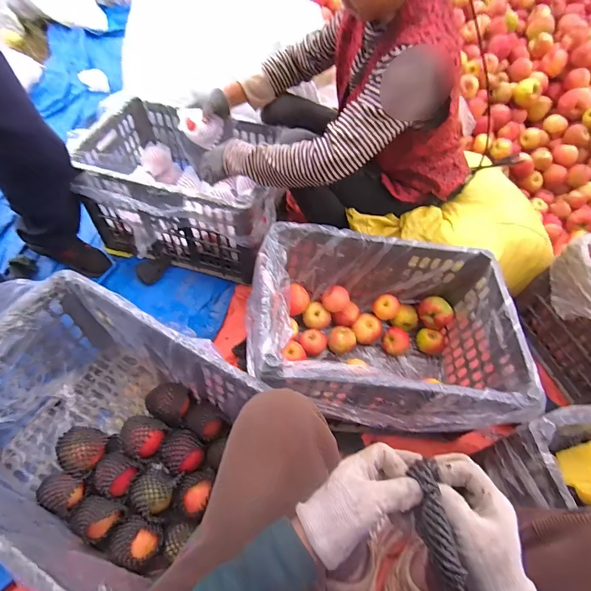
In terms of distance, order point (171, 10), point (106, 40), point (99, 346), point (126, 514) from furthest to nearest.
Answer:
point (106, 40)
point (171, 10)
point (99, 346)
point (126, 514)

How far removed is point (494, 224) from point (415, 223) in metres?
0.248

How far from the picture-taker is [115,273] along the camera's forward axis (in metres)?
1.058

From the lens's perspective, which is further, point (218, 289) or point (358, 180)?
point (218, 289)

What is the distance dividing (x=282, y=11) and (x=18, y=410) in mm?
1442

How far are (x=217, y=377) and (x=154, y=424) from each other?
0.241m

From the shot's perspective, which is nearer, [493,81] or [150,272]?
[150,272]

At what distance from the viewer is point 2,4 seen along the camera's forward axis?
66.34 inches

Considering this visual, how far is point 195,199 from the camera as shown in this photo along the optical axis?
829 mm

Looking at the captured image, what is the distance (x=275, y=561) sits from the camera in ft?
1.025

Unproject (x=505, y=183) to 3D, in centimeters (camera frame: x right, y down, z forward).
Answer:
(57.7, -30.6, 99.5)

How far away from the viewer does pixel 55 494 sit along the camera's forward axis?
639 millimetres

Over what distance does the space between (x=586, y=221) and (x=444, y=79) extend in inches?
37.32

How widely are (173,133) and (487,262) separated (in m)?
0.962

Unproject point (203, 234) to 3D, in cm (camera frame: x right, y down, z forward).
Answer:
(-24.4, -16.0, 95.6)

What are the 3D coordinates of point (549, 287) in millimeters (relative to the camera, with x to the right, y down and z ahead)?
(650, -20, 929)

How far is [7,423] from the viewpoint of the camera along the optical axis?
2.215ft

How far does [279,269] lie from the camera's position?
0.715 meters

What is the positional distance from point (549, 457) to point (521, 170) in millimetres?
1142

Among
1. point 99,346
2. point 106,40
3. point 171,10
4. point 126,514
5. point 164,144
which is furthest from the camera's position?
point 106,40

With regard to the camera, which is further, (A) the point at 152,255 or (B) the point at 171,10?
(B) the point at 171,10

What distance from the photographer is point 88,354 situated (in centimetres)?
82.4

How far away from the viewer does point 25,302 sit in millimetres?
633
